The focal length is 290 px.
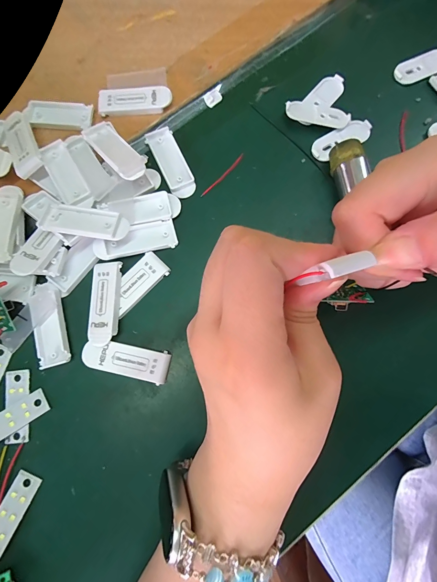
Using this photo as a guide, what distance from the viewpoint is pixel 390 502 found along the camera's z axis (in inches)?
12.55

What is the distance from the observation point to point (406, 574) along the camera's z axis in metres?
0.290

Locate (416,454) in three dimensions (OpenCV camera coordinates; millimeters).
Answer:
(239, 197, 346)

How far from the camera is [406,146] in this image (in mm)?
223

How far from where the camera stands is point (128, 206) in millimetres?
207

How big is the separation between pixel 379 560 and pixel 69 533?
321mm

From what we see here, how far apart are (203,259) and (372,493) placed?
1.097 ft

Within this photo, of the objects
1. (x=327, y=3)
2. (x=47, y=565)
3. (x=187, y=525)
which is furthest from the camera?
(x=327, y=3)

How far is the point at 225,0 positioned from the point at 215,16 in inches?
0.65

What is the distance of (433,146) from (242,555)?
0.570ft

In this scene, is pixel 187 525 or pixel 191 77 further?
pixel 191 77

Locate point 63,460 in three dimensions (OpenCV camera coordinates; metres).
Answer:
(-0.101, 0.110, 0.186)

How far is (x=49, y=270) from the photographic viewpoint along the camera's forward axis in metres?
0.196

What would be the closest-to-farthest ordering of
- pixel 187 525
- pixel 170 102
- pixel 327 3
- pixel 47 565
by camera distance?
pixel 187 525 → pixel 47 565 → pixel 170 102 → pixel 327 3

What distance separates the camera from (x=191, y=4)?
24.4 centimetres

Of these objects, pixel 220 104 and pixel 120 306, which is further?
pixel 220 104

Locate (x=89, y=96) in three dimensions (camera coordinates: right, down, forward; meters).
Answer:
(-0.103, -0.156, 0.229)

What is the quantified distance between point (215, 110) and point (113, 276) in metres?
0.157

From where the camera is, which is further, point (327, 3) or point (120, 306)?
point (327, 3)

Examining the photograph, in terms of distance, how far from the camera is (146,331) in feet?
0.660

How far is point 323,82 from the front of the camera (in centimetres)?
23.1

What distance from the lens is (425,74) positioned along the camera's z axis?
233mm

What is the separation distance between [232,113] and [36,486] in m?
0.298
